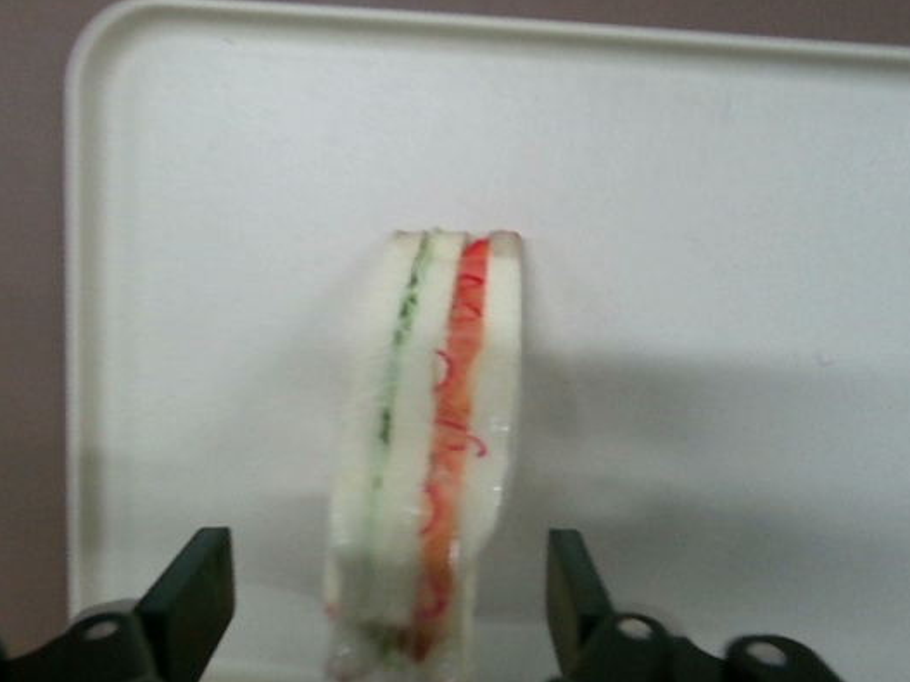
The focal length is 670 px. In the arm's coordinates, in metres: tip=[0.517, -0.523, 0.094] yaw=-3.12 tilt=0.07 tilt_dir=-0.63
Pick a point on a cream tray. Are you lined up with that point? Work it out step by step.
Cream tray: pixel (748, 258)
Spot straight below the gripper: (395, 542)
Error right in the picture ≈ 0.118 m
Error up in the picture ≈ 0.068 m
Picture right, in the arm's axes = (cos(yaw), sin(yaw)) = (cos(-3.12), sin(-3.12)) = (-1.000, -0.022)
Picture up, in the arm's axes = (-sin(yaw), cos(yaw)) = (0.022, -1.000)
Move = error right * picture right + error up * picture up = 0.118 * (-1.000, -0.022) + 0.068 * (0.022, -1.000) = (-0.117, -0.071) m
New position = tip + move = (0.517, -0.523) + (-0.117, -0.071) = (0.400, -0.594) m
Length of the move = sqrt((-0.117)^2 + (-0.071)^2) = 0.137 m
Lined up (within 0.02 m)? 0.137 >= 0.02, so no
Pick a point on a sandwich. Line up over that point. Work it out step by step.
Sandwich: pixel (430, 430)
Spot straight below the gripper: (395, 542)
Error right in the picture ≈ 0.007 m
Error up in the picture ≈ 0.023 m
Picture right, in the arm's axes = (cos(yaw), sin(yaw)) = (cos(-3.12), sin(-3.12)) = (-1.000, -0.022)
Picture up, in the arm's axes = (-sin(yaw), cos(yaw)) = (0.022, -1.000)
Move = error right * picture right + error up * picture up = 0.007 * (-1.000, -0.022) + 0.023 * (0.022, -1.000) = (-0.006, -0.023) m
New position = tip + move = (0.517, -0.523) + (-0.006, -0.023) = (0.511, -0.546) m
Length of the move = sqrt((-0.006)^2 + (-0.023)^2) = 0.024 m
Lined up before the move (within 0.02 m)? 0.024 >= 0.02, so no
